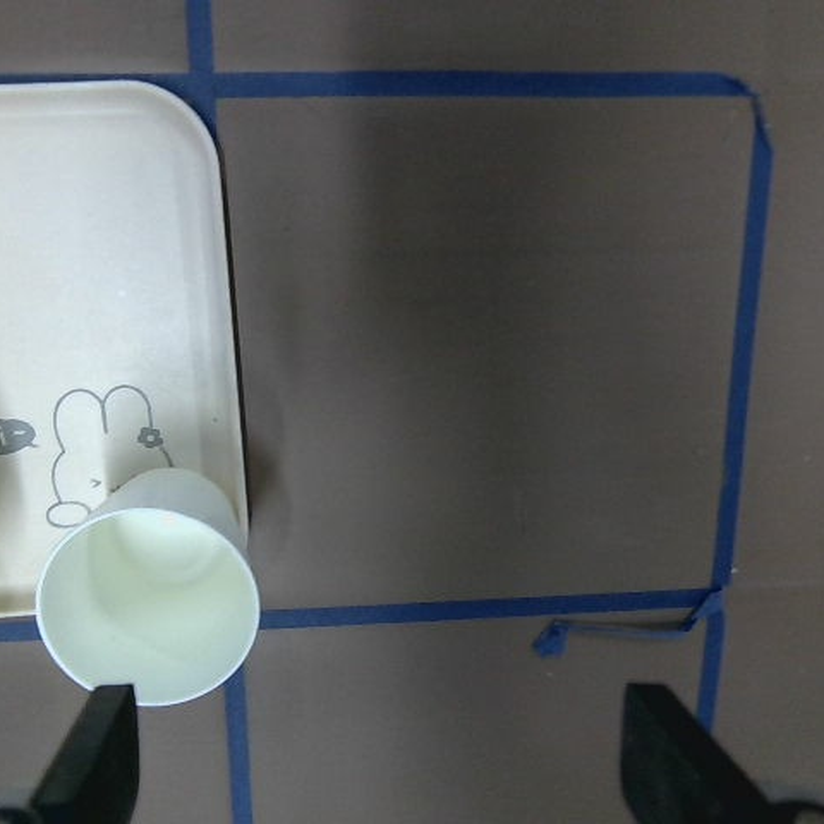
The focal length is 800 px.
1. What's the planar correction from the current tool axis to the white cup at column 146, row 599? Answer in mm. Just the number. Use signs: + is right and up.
(-86, -36)
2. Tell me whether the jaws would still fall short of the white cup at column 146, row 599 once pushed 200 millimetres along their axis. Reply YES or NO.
NO
